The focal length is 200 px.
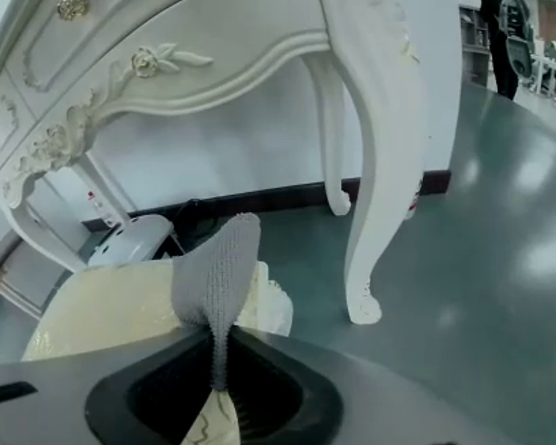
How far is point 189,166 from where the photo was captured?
69.8 centimetres

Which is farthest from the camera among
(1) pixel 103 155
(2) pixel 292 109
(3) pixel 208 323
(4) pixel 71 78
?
(1) pixel 103 155

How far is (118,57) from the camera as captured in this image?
12.0 centimetres

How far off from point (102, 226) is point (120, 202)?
346 millimetres

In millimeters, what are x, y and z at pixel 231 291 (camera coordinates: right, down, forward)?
(-24, 38, 107)

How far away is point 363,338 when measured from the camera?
1.501 ft

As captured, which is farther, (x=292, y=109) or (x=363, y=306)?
(x=292, y=109)

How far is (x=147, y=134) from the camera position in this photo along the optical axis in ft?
1.966

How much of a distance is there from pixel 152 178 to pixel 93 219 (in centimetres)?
62.6

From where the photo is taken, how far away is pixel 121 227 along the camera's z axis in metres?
0.522

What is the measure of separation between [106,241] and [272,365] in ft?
2.167

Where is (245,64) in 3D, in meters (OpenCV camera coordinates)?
(-0.020, -0.126, 0.138)

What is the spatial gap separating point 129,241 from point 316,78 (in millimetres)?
656

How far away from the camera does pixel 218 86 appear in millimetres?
147

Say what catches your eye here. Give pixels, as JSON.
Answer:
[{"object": "grey knitted cloth", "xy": [219, 256]}]

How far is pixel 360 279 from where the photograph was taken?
0.383 meters

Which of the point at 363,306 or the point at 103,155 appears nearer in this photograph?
the point at 363,306

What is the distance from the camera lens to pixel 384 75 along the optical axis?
15.1 cm
